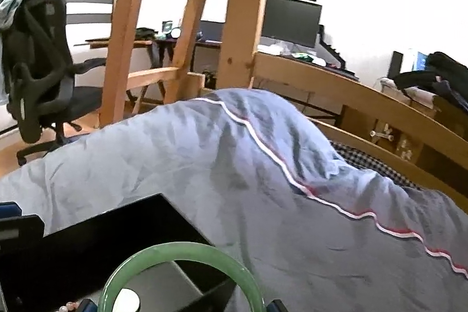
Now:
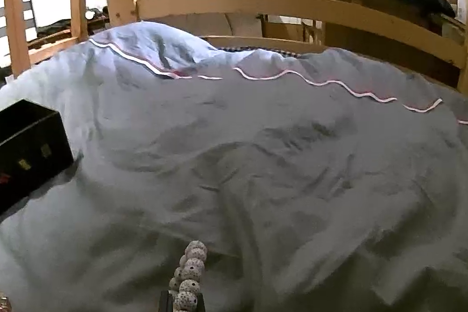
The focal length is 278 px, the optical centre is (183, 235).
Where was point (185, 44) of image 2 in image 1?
[320, 150]
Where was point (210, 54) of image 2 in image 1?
[337, 167]
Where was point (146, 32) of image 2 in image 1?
[281, 116]
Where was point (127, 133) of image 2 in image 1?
[289, 300]
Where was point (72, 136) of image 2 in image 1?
hidden
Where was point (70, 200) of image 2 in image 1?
out of view
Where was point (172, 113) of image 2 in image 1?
[328, 279]
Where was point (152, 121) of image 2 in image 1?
[311, 286]
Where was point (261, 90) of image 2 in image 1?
[395, 260]
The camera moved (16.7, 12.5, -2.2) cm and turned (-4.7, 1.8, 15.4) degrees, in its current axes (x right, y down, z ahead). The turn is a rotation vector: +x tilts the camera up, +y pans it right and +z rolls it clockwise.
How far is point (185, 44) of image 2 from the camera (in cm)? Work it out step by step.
In image 1: (320, 150)
Lens distortion: too large to triangulate
Depth ≈ 44.7 cm
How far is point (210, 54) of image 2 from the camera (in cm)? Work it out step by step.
In image 1: (337, 167)
Lens distortion: too large to triangulate
Depth ≈ 46.1 cm
